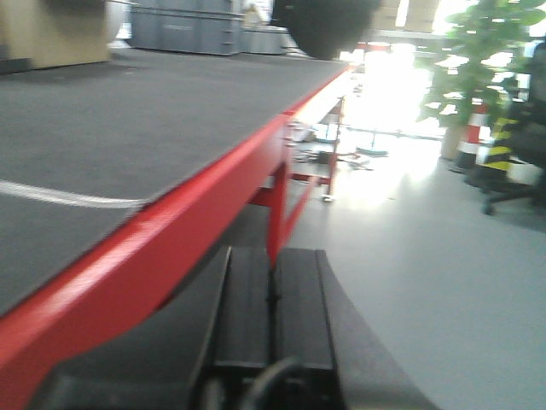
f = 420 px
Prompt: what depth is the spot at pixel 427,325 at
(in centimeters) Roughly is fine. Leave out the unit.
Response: 165

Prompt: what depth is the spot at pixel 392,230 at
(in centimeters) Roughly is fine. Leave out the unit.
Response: 239

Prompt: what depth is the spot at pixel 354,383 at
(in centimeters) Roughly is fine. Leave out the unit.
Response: 7

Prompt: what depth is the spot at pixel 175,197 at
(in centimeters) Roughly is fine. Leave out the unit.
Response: 50

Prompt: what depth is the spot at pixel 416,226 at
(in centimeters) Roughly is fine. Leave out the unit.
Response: 244

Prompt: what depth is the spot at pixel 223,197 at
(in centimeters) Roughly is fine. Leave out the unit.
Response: 63

